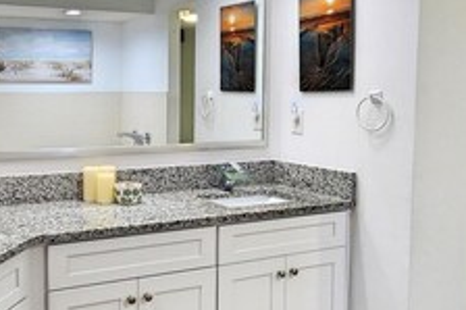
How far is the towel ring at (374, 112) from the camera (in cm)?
232.6
